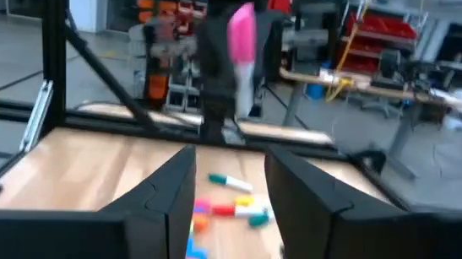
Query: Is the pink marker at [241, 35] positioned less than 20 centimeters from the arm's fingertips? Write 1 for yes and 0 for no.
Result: 1
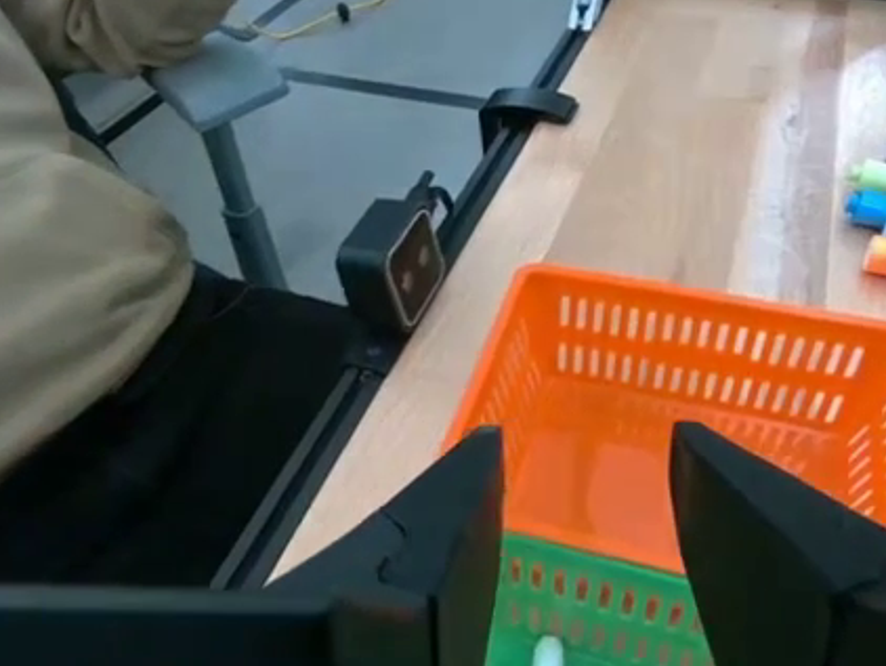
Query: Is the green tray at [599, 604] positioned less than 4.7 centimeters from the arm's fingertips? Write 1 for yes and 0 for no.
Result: 0
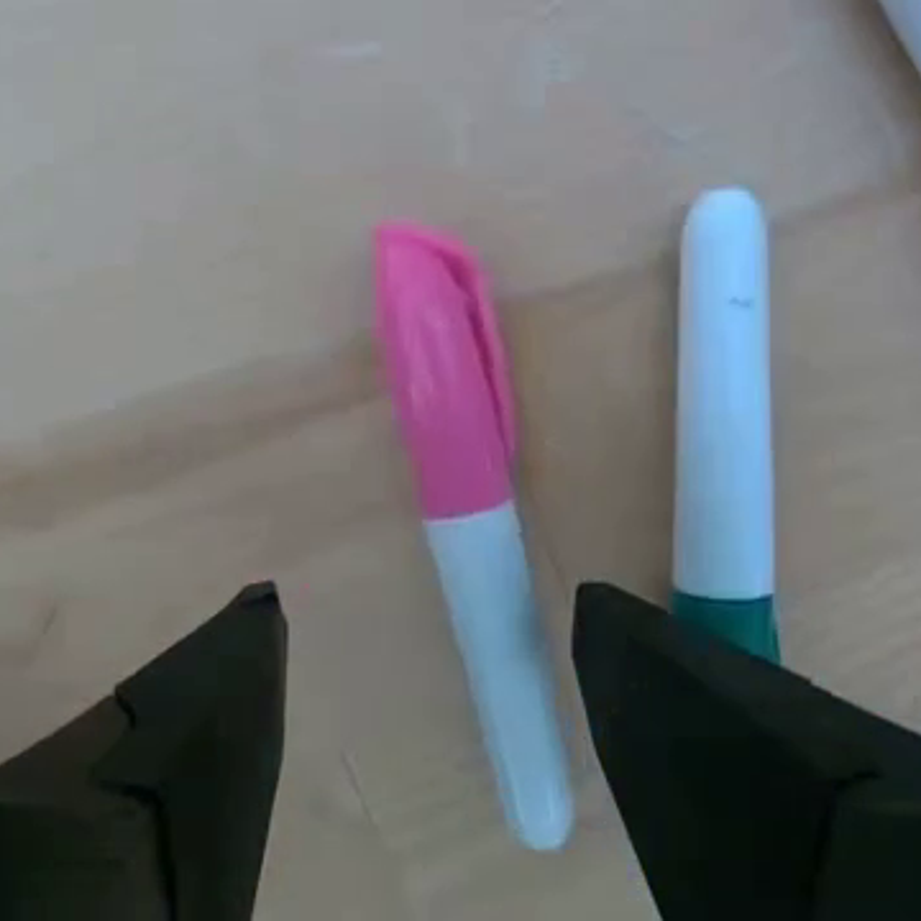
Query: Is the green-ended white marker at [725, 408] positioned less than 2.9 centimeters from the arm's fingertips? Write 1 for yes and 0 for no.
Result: 0
